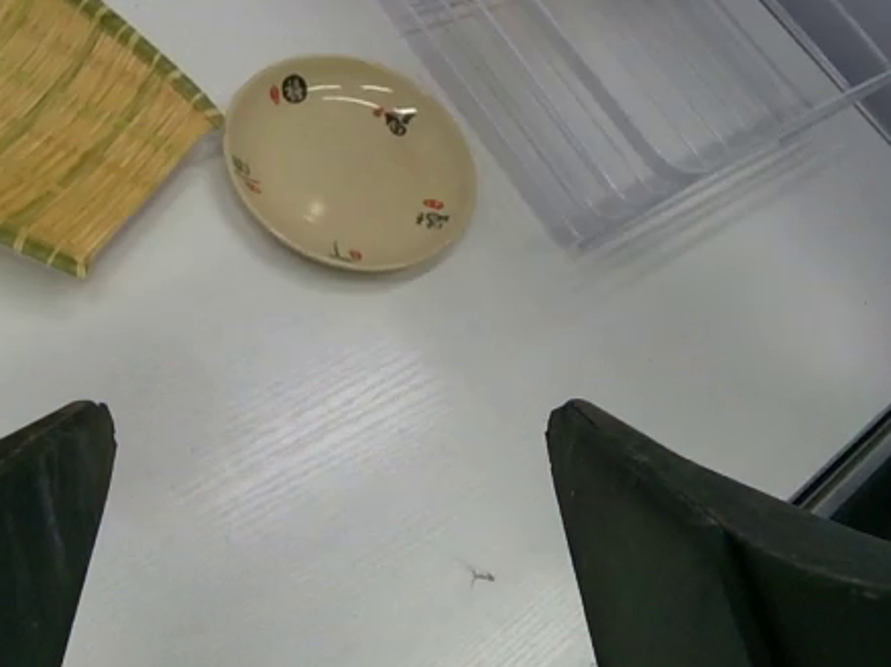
| pixel of the small beige speckled plate | (x=348, y=161) |
